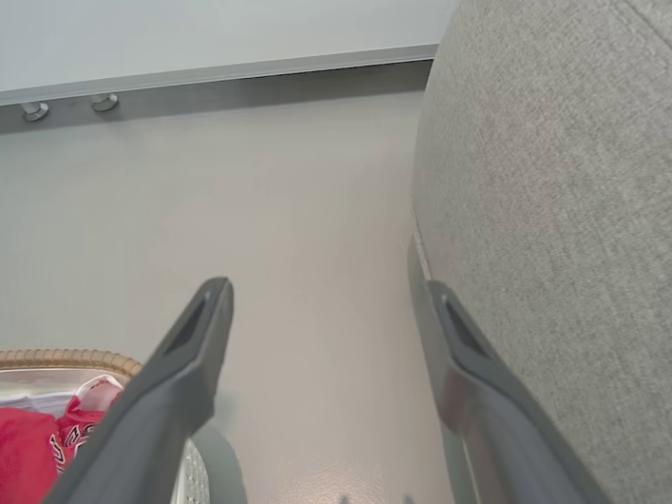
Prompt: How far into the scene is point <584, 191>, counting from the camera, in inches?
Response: 6.4

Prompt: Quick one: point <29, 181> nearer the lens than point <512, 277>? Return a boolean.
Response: false

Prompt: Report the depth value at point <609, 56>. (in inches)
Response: 6.5

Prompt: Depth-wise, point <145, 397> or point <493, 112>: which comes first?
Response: point <145, 397>

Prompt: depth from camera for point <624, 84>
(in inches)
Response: 6.2

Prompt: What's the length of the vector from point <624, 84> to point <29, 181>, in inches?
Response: 26.2

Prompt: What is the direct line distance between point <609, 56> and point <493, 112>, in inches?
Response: 2.2

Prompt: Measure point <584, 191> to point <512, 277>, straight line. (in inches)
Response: 1.9

